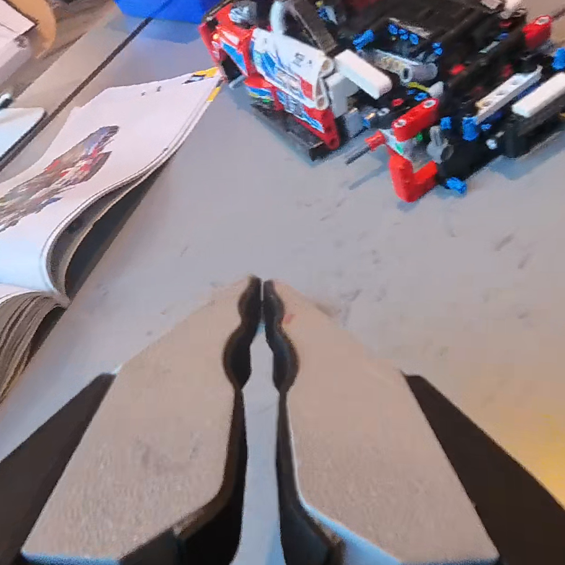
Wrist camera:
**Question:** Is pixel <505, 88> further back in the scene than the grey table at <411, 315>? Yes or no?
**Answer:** yes

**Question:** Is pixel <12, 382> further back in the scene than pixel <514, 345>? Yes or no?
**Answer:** yes

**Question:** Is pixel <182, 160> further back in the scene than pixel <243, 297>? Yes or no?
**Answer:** yes

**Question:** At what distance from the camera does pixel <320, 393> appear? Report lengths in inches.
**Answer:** approximately 3.5 inches

